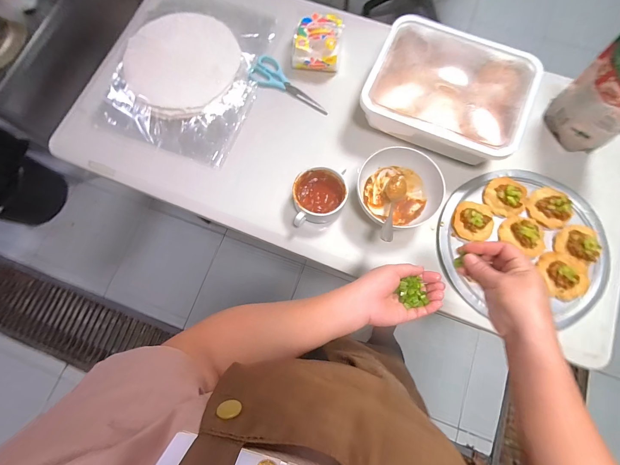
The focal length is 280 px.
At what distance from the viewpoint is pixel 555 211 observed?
55.7 cm

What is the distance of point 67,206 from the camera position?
154.9 centimetres

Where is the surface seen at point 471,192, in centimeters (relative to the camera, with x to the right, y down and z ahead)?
(33.6, -8.3, 58.7)

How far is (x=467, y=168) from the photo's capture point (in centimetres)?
59.6

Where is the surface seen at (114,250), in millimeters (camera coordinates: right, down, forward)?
(-1006, 93, 1460)

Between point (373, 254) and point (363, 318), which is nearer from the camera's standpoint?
point (363, 318)

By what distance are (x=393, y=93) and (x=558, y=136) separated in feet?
1.239

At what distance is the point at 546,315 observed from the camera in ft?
0.980

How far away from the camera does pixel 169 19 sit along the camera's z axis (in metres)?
0.679

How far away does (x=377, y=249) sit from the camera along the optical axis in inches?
22.53

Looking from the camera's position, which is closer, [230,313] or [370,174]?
[230,313]

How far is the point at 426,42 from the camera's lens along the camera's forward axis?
56.7 cm

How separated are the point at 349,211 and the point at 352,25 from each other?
1.507 ft

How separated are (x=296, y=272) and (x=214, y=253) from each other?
42.0 centimetres

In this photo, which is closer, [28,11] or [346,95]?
[346,95]

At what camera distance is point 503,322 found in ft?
1.063

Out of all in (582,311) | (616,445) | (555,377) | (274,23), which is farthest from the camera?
(616,445)

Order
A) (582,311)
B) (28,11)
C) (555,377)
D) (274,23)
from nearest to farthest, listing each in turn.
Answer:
(555,377), (582,311), (274,23), (28,11)

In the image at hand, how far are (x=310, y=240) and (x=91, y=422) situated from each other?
0.437 meters

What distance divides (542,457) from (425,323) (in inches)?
44.21

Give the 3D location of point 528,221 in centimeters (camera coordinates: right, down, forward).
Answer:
(43.2, -2.2, 55.6)

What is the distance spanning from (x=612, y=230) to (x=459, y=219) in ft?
1.052

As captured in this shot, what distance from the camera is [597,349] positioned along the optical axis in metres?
0.516
